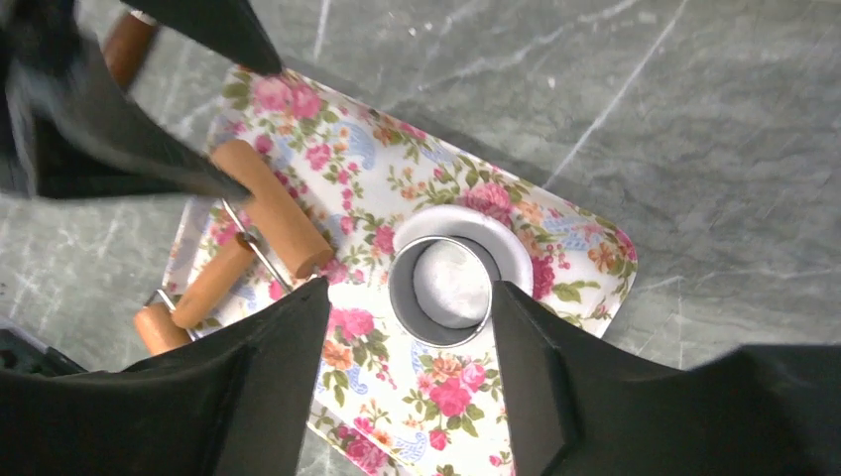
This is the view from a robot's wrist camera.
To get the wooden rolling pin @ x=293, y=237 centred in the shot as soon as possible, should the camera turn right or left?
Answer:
Left
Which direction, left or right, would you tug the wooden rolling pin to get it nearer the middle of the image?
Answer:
Right
